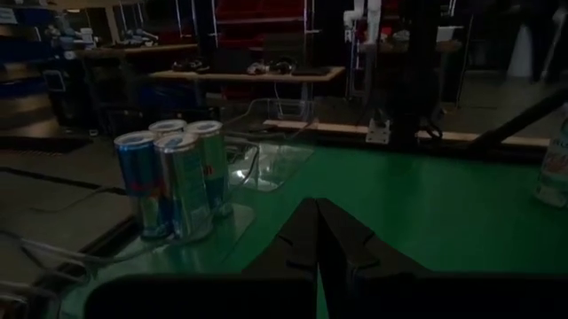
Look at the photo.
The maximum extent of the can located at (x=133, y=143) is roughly 144mm.
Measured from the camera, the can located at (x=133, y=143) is 342mm away.
